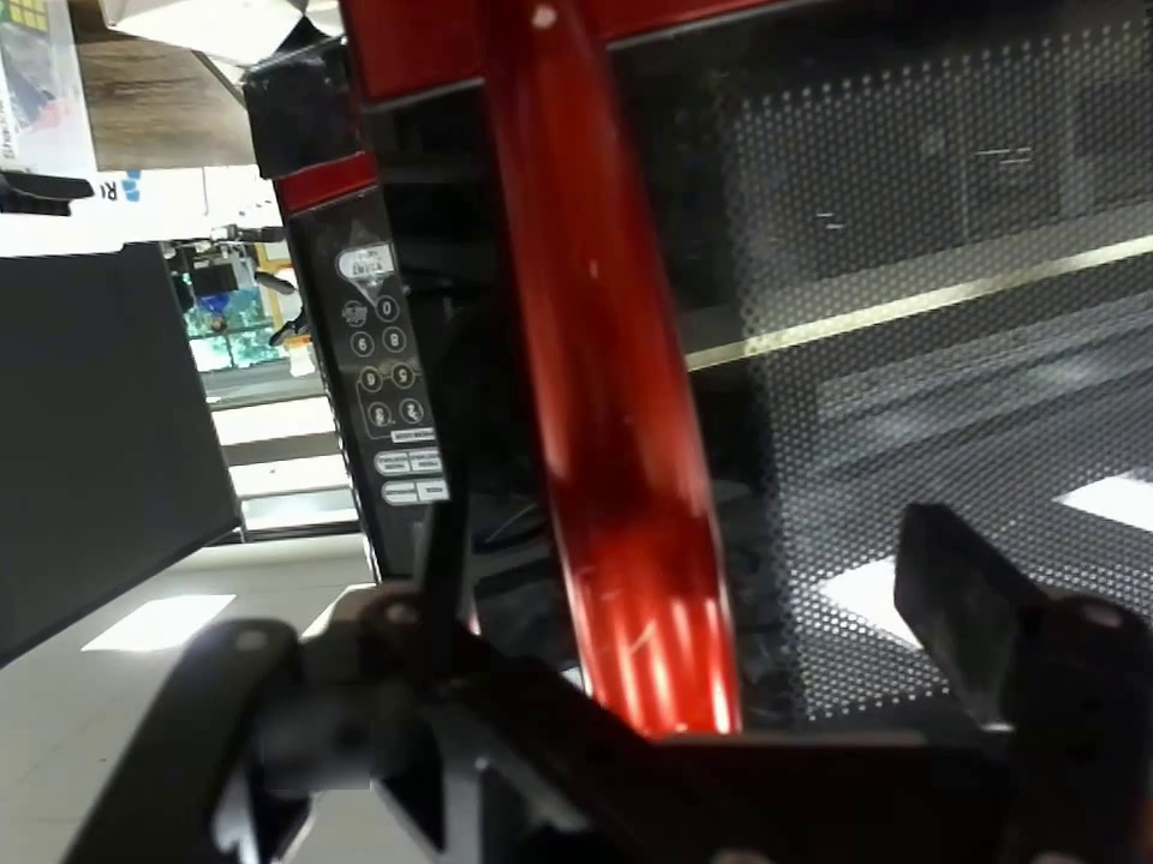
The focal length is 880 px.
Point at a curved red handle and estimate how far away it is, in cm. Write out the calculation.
Location: (605, 336)
Opposite edges: (529, 379), (683, 354)
Size in the image = sqrt((683 - 529)**2 + (379 - 354)**2) = 156 px
True size ~ 2.6 cm
Distance from the camera = focal length * true size / size in the image = 880 * 2.6 / 156 = 14.7 cm
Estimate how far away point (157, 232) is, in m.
1.307
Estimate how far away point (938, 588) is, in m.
0.148
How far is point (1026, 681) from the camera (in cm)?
9.8
